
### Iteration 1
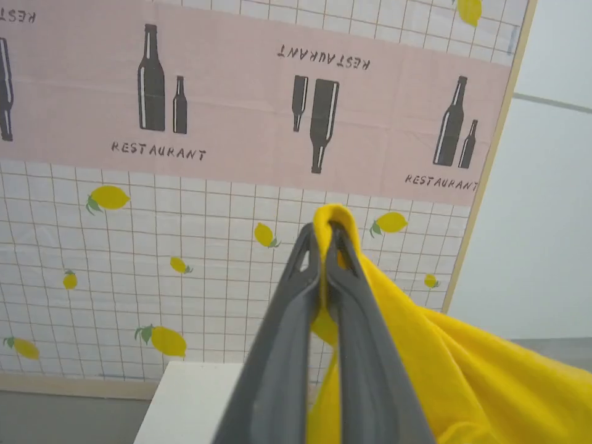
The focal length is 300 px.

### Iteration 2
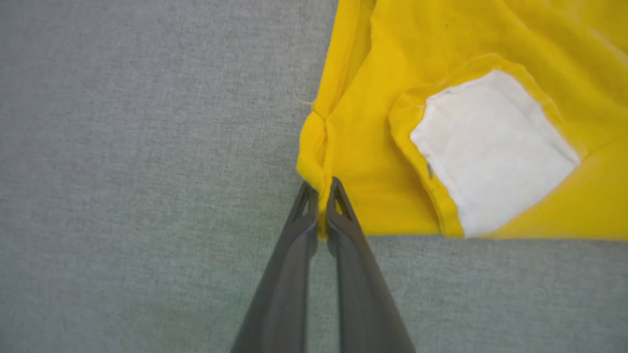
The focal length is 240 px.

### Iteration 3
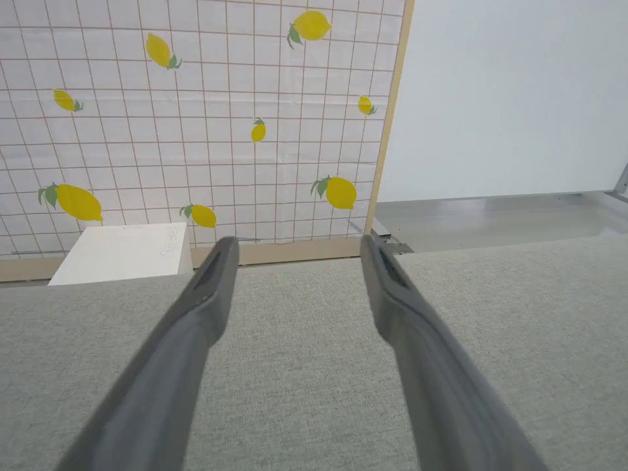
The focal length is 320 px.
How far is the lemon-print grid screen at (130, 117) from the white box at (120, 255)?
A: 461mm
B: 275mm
B
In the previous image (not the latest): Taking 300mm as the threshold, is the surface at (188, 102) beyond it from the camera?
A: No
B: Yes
A
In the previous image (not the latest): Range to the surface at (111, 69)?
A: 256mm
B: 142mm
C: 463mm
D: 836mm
B
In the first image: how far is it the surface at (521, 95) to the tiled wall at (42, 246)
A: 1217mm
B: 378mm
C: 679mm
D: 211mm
A
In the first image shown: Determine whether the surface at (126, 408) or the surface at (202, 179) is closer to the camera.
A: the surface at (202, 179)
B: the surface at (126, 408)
A
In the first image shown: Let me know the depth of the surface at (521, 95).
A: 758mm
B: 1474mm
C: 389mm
A
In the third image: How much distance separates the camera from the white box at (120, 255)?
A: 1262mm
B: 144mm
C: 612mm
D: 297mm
C
